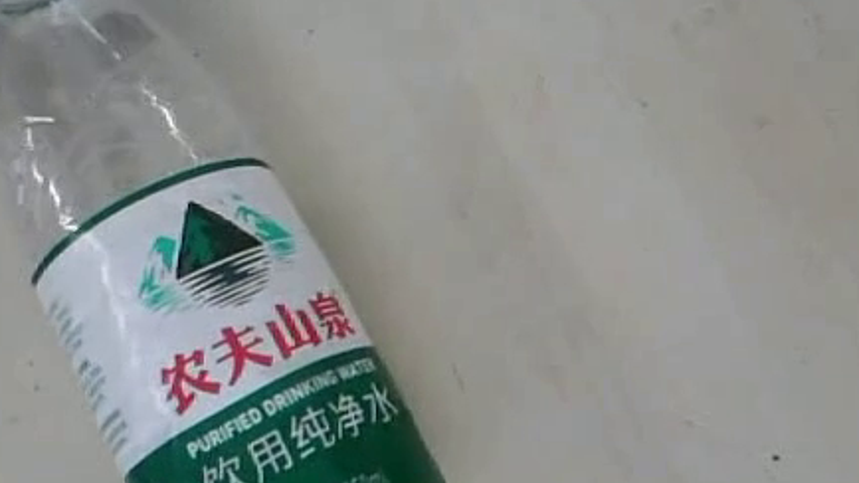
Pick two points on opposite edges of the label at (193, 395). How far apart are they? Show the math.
Real span ≈ 5.6 cm
Edges: (106, 439), (354, 315)
Apparent span = √((354 − 106)² + (439 − 315)²) = 277 px
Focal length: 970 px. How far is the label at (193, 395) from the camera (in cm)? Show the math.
Depth = focal length × real span / apparent span = 970 × 5.6 / 277 = 19.6 cm
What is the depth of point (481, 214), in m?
0.271
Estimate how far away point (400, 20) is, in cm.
28.4
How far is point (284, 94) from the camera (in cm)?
28.4
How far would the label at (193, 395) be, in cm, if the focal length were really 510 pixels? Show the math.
Depth = focal length × real span / apparent span = 510 × 5.6 / 277 = 10.3 cm
